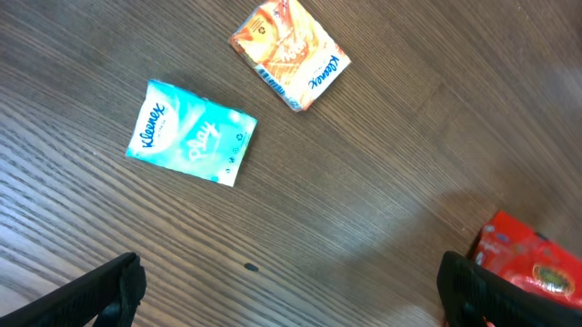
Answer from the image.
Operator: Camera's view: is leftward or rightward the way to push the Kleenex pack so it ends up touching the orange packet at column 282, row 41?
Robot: rightward
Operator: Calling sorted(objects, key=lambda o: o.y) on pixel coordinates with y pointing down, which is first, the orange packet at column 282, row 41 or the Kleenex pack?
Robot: the orange packet
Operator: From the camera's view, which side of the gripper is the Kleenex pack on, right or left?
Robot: left
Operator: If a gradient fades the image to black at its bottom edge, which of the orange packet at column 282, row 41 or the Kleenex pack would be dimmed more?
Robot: the Kleenex pack
